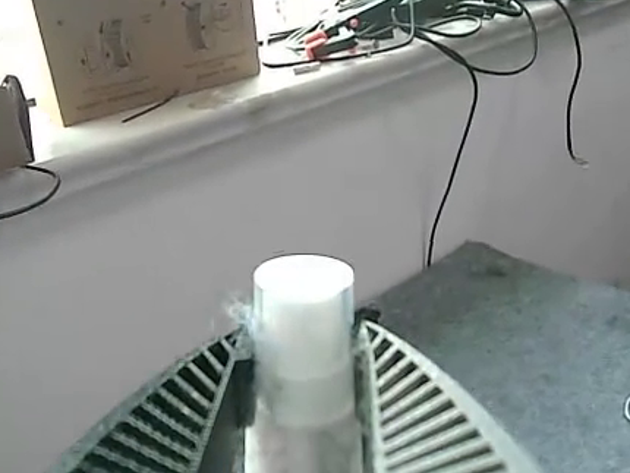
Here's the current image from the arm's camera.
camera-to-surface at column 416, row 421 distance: 102 millimetres
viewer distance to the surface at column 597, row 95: 951 millimetres
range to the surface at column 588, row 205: 1012 millimetres
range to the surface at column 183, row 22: 541 millimetres
